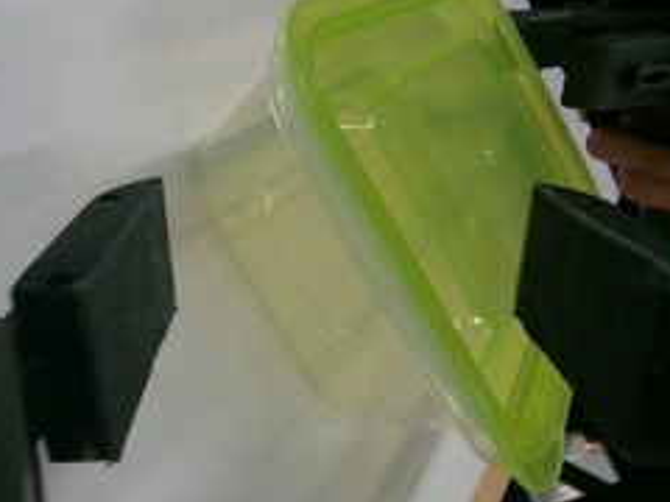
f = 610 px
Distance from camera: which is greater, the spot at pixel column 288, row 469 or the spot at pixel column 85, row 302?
The spot at pixel column 288, row 469 is farther.
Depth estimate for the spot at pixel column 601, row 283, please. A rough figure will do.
The depth is 87 millimeters.
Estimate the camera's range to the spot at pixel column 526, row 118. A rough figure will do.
Close to 219 millimeters.
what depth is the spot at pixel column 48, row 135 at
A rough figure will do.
122 millimeters or so.
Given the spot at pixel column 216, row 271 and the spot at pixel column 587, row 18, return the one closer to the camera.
The spot at pixel column 216, row 271 is closer.
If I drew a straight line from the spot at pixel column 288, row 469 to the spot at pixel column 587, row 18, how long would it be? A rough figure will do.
Roughly 222 millimeters.
